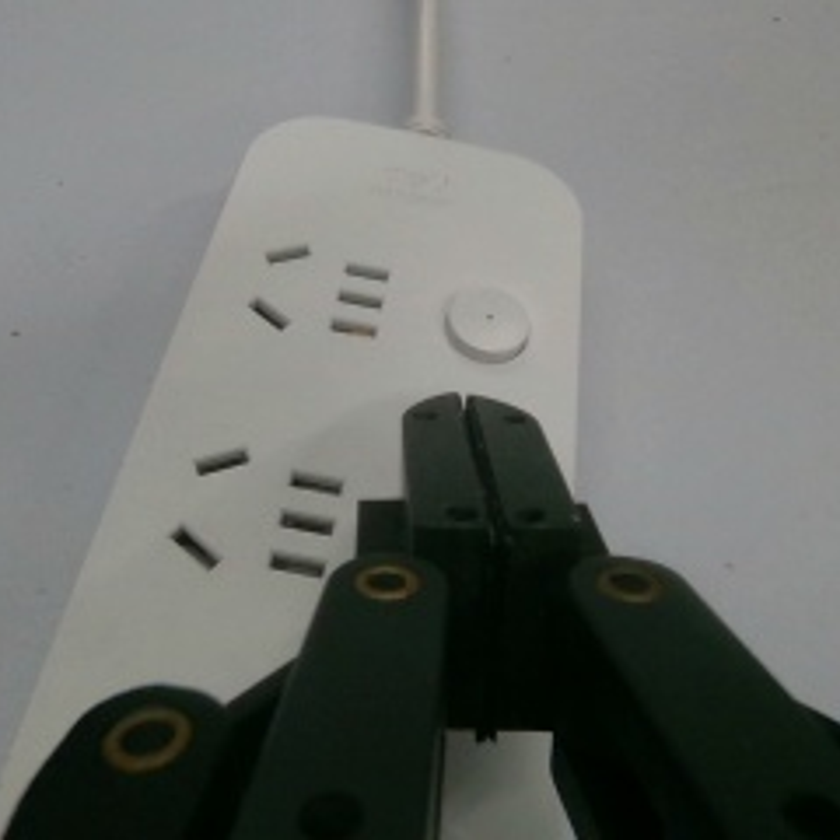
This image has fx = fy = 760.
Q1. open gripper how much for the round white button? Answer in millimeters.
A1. around 14 millimetres

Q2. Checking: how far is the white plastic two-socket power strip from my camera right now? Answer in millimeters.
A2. around 132 millimetres

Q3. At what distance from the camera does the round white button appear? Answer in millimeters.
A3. around 130 millimetres

